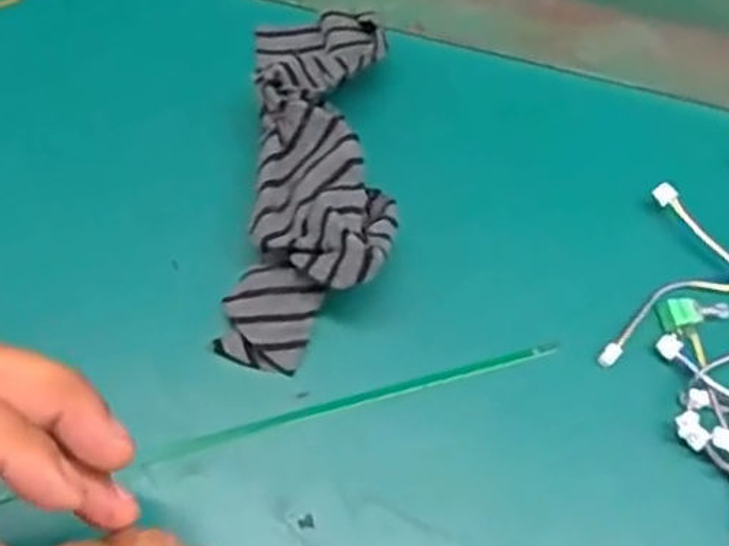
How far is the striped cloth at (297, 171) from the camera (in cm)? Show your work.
Endpoints: (339, 12), (293, 374)
Real span: about 15.6 cm
Span in the image = sqrt((339 - 293)^2 + (374 - 12)^2) = 365 px
Focal length: about 910 px
Distance = focal length * real span / span in the image = 910 * 15.6 / 365 = 38.9 cm
